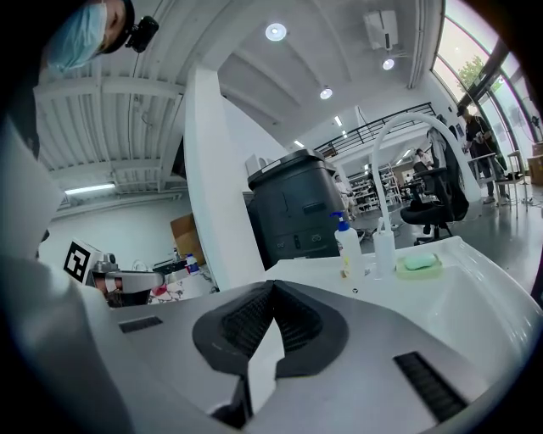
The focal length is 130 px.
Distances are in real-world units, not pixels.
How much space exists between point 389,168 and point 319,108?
12.166 ft

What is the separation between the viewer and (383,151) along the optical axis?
377.6 centimetres

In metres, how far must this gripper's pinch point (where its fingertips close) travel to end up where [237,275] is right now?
0.61

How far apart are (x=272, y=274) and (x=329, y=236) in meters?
0.35

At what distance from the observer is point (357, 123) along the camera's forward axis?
4.12 m

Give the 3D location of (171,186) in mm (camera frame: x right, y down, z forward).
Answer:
(-2805, -855, 2933)

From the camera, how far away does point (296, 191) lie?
70.3cm

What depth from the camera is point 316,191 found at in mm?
660

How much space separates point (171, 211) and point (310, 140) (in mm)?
6232

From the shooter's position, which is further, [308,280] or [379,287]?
[308,280]

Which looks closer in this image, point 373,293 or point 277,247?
point 373,293

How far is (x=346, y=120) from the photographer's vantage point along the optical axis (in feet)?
13.95

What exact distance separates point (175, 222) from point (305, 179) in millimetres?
1523

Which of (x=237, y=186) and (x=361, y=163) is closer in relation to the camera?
(x=237, y=186)

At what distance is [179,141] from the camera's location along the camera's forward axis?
1595 millimetres

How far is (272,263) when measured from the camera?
85.3 centimetres

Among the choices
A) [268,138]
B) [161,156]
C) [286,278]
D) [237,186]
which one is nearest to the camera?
[286,278]

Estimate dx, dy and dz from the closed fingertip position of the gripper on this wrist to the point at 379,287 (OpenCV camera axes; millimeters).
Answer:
(270, 121, 135)

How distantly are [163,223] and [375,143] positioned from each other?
442.1cm

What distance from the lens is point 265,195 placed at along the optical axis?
813 millimetres

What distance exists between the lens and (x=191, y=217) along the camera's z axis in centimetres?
147.5

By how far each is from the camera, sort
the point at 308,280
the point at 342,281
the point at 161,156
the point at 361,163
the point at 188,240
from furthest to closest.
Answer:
the point at 361,163
the point at 161,156
the point at 188,240
the point at 308,280
the point at 342,281

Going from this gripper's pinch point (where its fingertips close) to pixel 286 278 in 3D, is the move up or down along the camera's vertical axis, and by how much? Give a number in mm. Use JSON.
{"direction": "down", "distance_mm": 170}

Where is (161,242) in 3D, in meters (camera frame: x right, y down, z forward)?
(-3.142, 0.699, 2.885)

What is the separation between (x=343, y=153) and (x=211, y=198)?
5648 mm

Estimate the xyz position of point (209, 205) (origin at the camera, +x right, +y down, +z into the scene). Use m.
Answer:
(-0.324, -0.062, 0.601)

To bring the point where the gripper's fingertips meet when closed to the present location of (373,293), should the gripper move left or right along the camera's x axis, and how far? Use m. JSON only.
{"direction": "right", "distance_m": 0.249}
